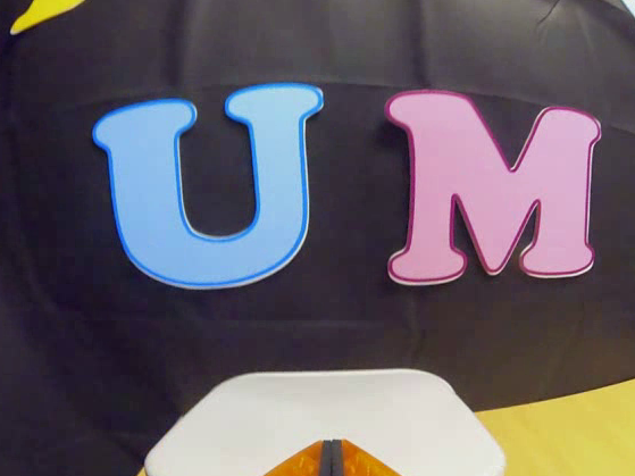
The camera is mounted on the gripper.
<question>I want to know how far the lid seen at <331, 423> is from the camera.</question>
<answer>It's roughly 8.0 inches from the lens.</answer>
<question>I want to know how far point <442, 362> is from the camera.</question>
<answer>It's roughly 21.4 inches from the lens.</answer>
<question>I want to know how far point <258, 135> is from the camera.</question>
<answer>It's roughly 18.6 inches from the lens.</answer>
